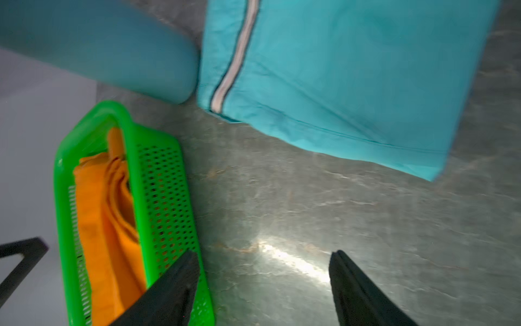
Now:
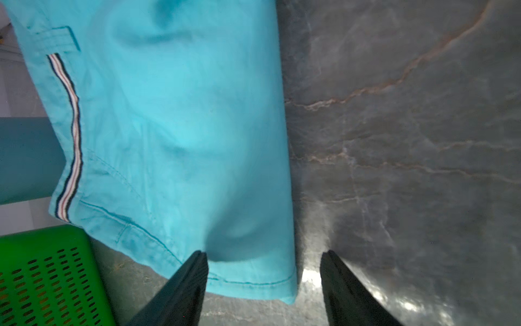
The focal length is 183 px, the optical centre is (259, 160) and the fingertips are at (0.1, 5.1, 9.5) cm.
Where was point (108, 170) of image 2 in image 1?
[270, 72]
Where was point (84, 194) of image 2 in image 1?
[240, 89]
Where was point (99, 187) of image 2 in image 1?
[255, 84]
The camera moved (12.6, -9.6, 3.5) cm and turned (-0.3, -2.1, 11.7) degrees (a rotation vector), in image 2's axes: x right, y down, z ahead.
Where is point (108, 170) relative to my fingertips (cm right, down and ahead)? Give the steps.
Same point in image 1: (270, 72)
Lens distortion: small
Corrected for the turn = (270, 72) rotated by (0.3, 2.1, -11.7) degrees = (258, 70)
Shift in x = 258 - 108 = 150 px
Pixels from centre = 258 - 259 = -1 px
Depth = (focal length · move right - pixels from centre · move ahead) / shift = (183 · 12.6 - (-1) · 3.5) / 150 = (2305.8 - (-3.5)) / 150 = 2309.3 / 150 = 15.4 cm
Right of the camera = (x - centre x) · depth / focal length = (108 - 259) · 15.4 / 183 = -12.7 cm
Down from the camera = (y - centre y) · depth / focal length = (170 - 160) · 15.4 / 183 = 0.8 cm
Offset = (right, down, depth) - fingertips = (-12.7, 0.8, 15.4) - (0.1, 5.1, 9.5) = (-12.8, -4.3, 5.9) cm
Between the fingers? no
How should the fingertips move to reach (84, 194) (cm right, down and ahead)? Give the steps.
Same point in image 1: (240, 89)
Lens distortion: small
Corrected for the turn = (240, 89) rotated by (0.3, 2.1, -11.7) degrees = (233, 93)
Shift in x = 233 - 84 = 149 px
Pixels from centre = 233 - 259 = -26 px
Depth = (focal length · move right - pixels from centre · move ahead) / shift = (183 · 12.6 - (-26) · 3.5) / 149 = (2305.8 - (-91)) / 149 = 2396.8 / 149 = 16.1 cm
Right of the camera ≈ -15.5 cm
Down from the camera ≈ 2.8 cm
Offset = (right, down, depth) - fingertips = (-15.5, 2.8, 16.1) - (0.1, 5.1, 9.5) = (-15.6, -2.3, 6.6) cm
Between the fingers? no
